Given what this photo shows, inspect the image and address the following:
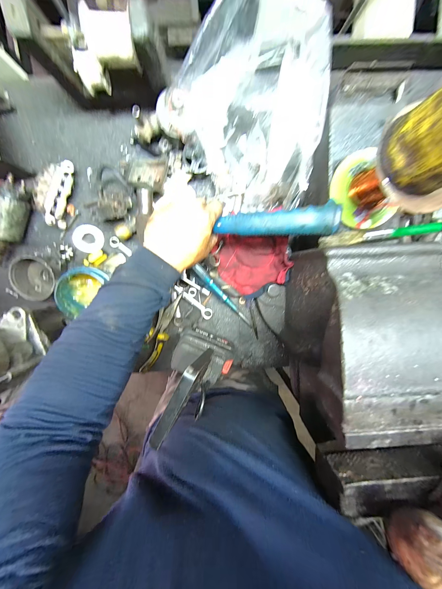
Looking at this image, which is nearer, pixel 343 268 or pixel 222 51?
pixel 343 268

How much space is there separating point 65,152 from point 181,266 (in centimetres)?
34.9

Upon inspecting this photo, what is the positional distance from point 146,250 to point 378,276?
0.282 m

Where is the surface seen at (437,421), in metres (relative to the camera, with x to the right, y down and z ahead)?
(0.199, 0.117, 0.185)

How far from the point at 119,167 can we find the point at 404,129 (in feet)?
1.365

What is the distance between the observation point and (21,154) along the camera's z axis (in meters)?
0.373

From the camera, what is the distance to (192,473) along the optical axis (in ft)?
0.767

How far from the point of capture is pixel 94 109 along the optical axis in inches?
14.25

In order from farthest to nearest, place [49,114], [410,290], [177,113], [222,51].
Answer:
1. [49,114]
2. [177,113]
3. [222,51]
4. [410,290]

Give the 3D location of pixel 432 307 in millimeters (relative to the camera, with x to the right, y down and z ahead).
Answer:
(217, 13, 206)

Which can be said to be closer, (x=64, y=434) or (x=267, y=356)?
(x=64, y=434)

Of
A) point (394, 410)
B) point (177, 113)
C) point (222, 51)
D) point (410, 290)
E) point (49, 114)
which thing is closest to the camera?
point (394, 410)

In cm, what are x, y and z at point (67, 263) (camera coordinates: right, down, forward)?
(-30.5, -6.1, 39.9)

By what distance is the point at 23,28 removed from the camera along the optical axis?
230 mm

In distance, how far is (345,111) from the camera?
25.4 centimetres

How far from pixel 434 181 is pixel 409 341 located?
0.145 meters

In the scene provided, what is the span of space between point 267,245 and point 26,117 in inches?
19.45

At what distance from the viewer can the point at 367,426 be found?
0.184 m

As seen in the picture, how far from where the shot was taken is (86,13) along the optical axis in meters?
0.240

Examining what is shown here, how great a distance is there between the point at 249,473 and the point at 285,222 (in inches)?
12.07

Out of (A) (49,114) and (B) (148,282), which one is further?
(A) (49,114)

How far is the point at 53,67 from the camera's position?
275 millimetres

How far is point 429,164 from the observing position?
0.524 ft
